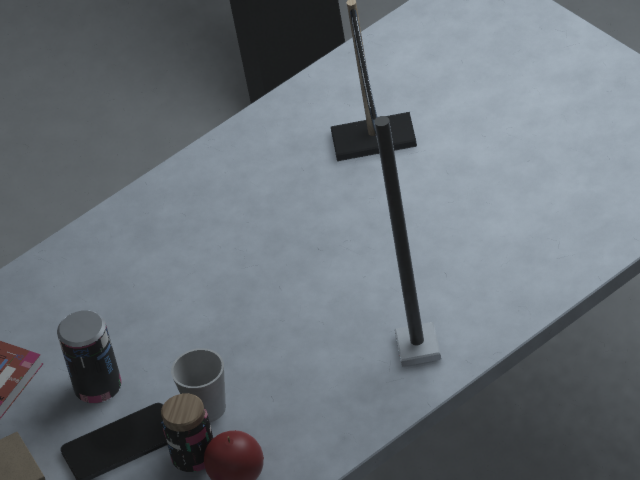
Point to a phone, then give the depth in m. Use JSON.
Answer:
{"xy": [115, 443], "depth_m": 3.568}

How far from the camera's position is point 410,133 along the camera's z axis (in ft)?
12.83

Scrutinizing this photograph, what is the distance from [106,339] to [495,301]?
535 mm

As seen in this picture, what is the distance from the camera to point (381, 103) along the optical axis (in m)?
3.99

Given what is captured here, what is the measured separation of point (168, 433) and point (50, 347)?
32.1 cm

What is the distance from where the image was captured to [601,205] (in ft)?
12.38

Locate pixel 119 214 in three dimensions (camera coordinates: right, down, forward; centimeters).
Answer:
(-29.1, -3.7, 389.4)

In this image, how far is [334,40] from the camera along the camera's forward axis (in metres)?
5.04

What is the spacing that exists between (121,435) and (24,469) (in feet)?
0.49

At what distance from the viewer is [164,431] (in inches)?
137.18

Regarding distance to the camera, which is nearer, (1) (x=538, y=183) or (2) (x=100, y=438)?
(2) (x=100, y=438)

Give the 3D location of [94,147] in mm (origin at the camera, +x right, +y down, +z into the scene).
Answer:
(-433, -177, 5145)

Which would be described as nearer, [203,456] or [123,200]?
[203,456]

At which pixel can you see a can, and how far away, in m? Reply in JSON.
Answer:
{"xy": [89, 356], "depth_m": 3.565}

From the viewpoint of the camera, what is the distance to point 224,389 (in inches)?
140.37

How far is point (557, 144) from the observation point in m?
3.87

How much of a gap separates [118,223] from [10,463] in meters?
0.50

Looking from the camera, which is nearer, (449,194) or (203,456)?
(203,456)

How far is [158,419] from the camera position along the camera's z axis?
3.59 m
